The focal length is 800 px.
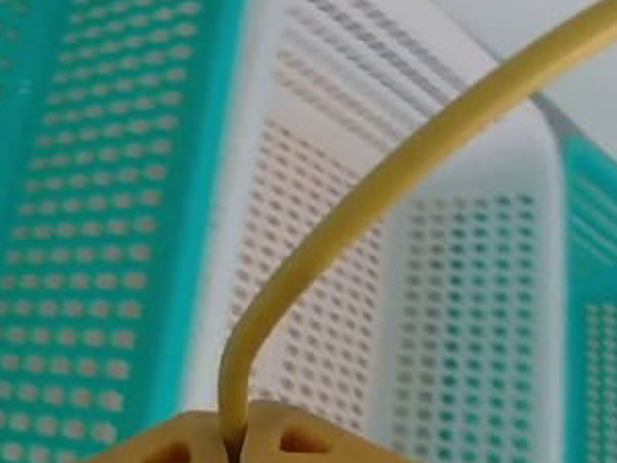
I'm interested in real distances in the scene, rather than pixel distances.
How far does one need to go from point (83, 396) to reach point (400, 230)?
305 mm

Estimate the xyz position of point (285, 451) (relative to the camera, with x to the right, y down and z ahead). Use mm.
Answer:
(-2, 22, 82)

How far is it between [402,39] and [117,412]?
0.862ft

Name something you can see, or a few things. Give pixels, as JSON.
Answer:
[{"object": "yellow cable", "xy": [396, 177]}]

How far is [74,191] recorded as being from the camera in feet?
1.043

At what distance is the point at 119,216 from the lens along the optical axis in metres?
0.302

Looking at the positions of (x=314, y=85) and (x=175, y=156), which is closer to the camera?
(x=175, y=156)

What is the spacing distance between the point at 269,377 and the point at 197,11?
0.211 meters

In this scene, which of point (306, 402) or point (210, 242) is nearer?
point (210, 242)

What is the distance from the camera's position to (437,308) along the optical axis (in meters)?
0.517

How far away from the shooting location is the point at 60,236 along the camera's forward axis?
31.3 cm

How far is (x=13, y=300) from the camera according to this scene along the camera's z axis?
0.314 metres

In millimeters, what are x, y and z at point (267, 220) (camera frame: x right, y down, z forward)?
(-24, -7, 458)

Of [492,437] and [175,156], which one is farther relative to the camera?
[492,437]

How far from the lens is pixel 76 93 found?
33.9cm

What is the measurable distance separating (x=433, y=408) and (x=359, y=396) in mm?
44

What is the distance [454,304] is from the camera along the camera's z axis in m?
0.514

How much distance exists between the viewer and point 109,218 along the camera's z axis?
0.998ft
